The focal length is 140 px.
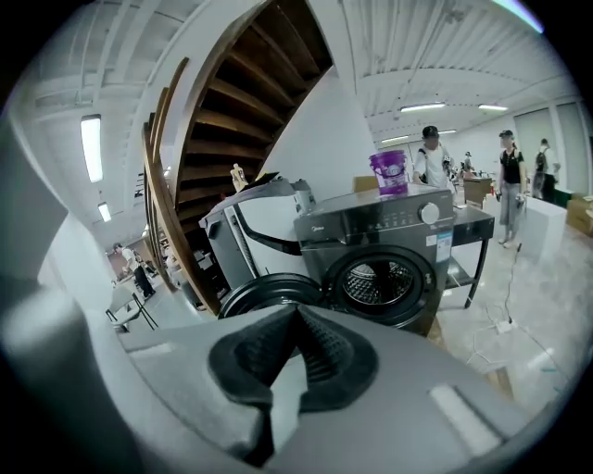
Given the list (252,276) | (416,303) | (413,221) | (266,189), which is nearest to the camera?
(413,221)

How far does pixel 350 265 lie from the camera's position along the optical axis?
1.697 ft

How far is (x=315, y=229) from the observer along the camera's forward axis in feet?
1.721

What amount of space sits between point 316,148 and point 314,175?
35.3cm

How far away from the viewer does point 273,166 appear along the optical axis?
1851mm

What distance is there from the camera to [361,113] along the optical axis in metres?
1.316

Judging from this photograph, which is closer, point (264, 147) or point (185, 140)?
point (185, 140)

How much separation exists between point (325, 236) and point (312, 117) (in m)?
1.816

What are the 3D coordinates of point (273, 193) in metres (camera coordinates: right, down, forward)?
(-0.138, -0.246, 0.761)

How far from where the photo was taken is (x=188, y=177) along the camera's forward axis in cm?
107.7

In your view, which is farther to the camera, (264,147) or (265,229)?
(264,147)

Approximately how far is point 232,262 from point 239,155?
4.144 feet

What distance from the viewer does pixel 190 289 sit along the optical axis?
141.2 centimetres

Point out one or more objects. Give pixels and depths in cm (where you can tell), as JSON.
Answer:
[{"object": "tall grey-and-white appliance", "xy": [246, 236], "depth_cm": 80.2}, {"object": "steel drum", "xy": [387, 282]}, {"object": "washing machine", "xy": [389, 250], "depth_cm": 43.0}, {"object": "purple tub", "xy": [389, 172], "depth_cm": 49.8}]

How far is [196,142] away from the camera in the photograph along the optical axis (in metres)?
0.946

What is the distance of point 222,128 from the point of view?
99.0 cm

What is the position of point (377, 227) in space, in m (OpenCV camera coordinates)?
(0.259, -0.034, 0.423)

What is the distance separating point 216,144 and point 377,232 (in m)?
1.584
